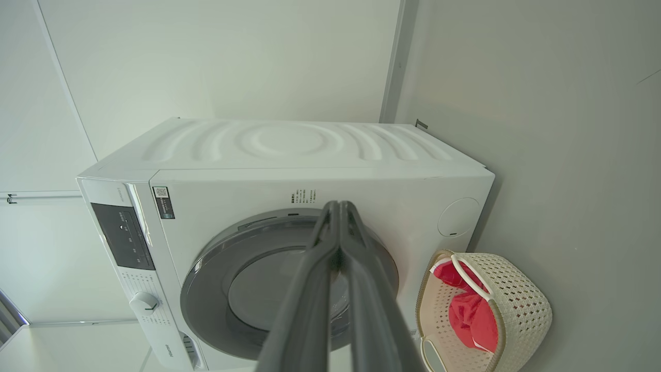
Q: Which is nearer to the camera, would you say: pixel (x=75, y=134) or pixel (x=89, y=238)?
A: pixel (x=75, y=134)
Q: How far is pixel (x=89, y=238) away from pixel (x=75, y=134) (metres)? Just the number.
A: 0.354
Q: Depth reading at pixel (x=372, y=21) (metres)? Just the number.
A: 0.710
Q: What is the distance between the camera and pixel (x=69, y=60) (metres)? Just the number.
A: 0.627
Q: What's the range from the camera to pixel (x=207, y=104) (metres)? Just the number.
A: 0.727
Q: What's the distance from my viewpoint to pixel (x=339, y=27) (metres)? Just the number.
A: 0.698
